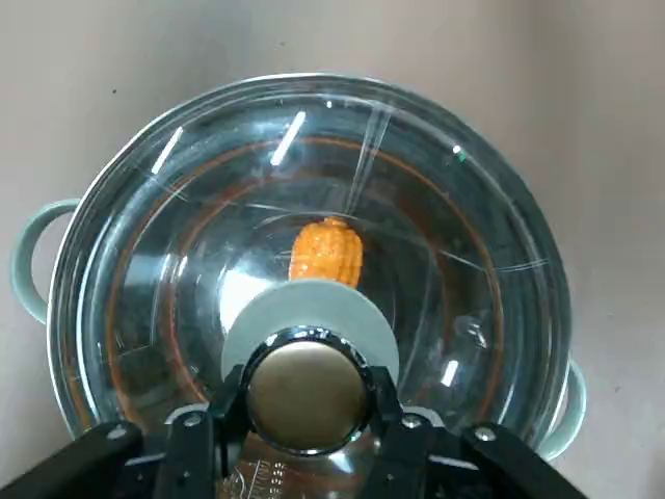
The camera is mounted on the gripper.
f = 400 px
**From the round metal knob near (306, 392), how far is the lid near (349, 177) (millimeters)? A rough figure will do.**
114 millimeters.

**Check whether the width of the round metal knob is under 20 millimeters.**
No.

